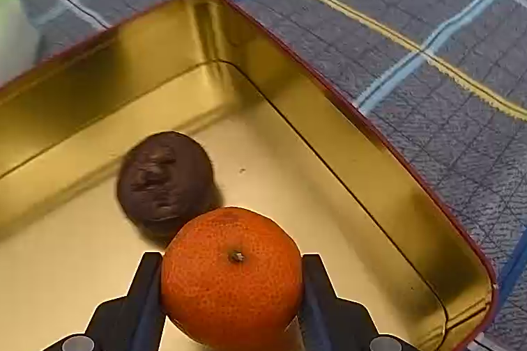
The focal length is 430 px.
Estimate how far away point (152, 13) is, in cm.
18.3
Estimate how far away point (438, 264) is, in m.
0.129
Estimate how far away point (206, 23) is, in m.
0.197
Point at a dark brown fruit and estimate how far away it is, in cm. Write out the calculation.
Pixel: (166, 185)
Endpoints: (124, 212), (205, 153)
Size in the image = √((205 - 124)² + (212 - 153)²) = 100 px
Real size ≈ 4.0 cm
Distance from the camera = focal length × real size / size in the image = 430 × 4.0 / 100 = 17.2 cm
